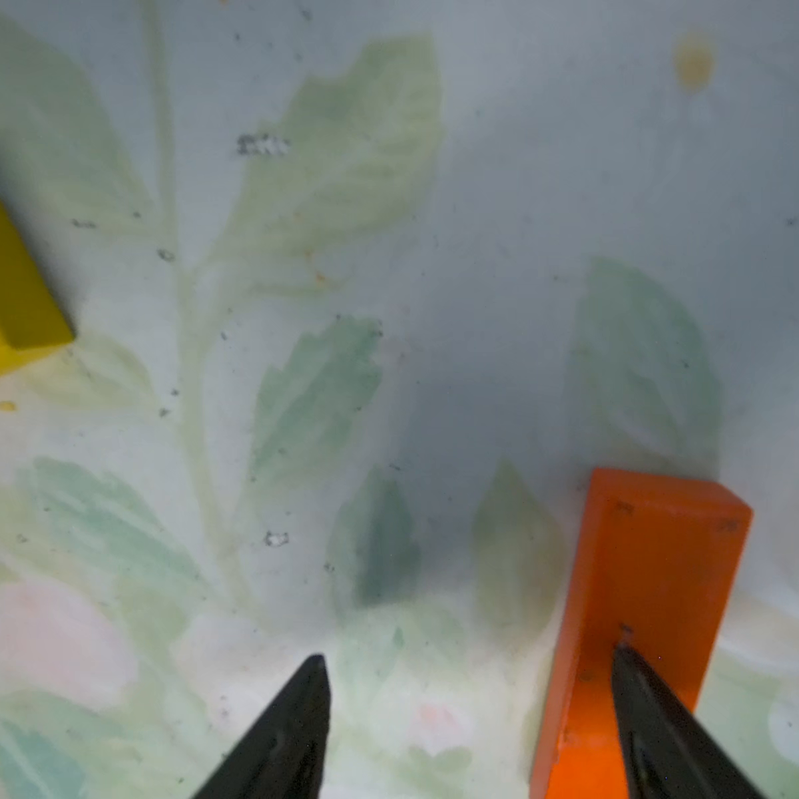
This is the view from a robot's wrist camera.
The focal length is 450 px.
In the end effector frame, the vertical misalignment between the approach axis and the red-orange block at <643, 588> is 0.019 m up.
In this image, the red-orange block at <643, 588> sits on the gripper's right.
